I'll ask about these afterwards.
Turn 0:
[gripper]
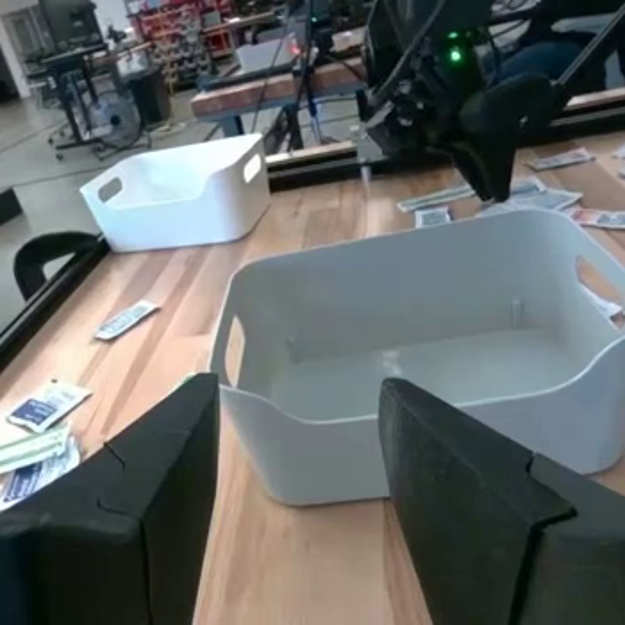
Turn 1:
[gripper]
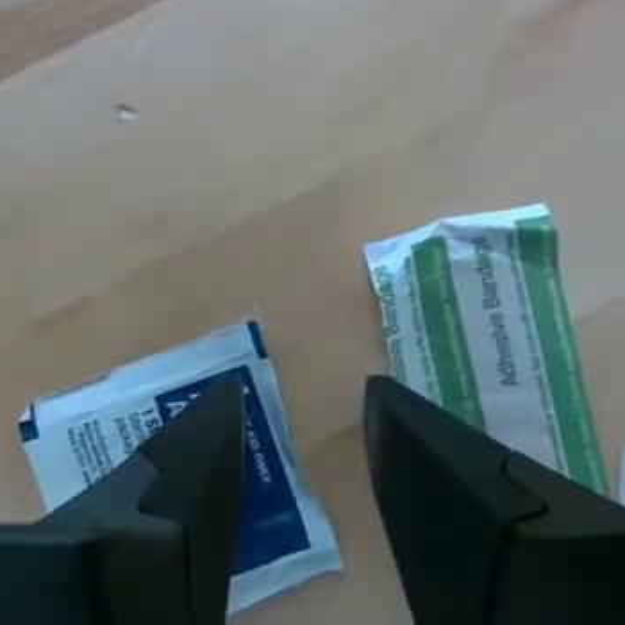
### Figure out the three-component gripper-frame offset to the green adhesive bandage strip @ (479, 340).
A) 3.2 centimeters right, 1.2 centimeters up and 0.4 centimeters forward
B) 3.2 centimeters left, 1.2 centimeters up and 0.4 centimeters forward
A)

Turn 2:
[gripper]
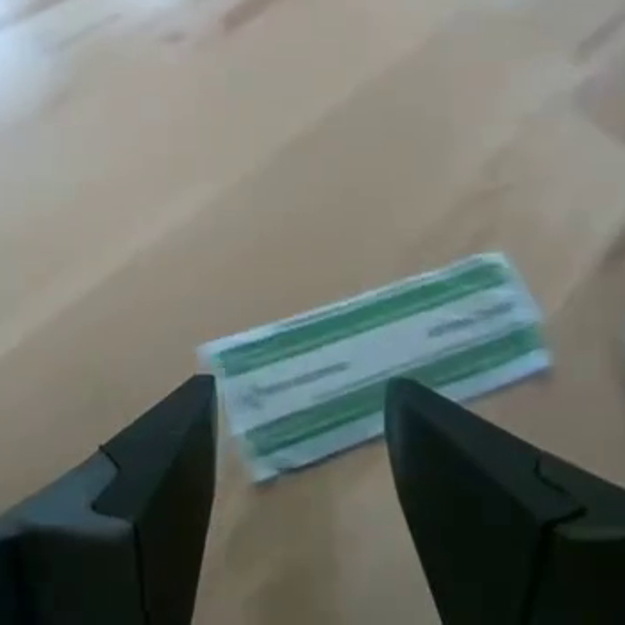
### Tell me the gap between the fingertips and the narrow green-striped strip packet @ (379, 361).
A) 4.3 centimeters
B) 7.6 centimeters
A)

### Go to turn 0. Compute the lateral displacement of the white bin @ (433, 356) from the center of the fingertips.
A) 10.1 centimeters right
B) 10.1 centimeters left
A)

